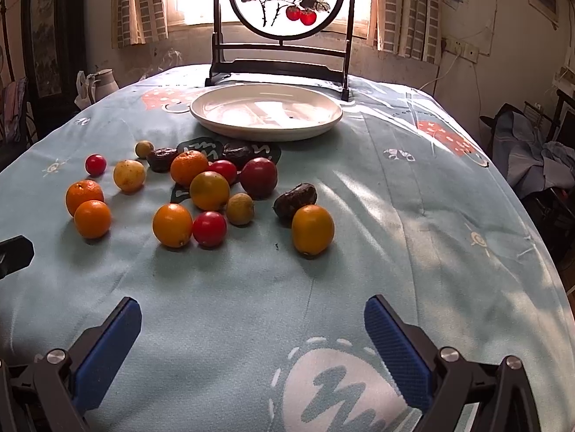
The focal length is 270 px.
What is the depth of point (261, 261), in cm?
21.9
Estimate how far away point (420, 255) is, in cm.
21.1
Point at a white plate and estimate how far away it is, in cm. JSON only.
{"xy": [256, 112], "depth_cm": 45.7}
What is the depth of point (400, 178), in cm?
30.3
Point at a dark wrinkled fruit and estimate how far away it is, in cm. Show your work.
Pixel: (302, 195)
Opposite edges: (277, 214), (314, 187)
Apparent span = sqrt((314 - 277)^2 + (214 - 187)^2) = 46 px
True span ≈ 4.2 cm
Distance = focal length * true span / apparent span = 270 * 4.2 / 46 = 24.7 cm
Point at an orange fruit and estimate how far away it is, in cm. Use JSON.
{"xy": [93, 215], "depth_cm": 22.4}
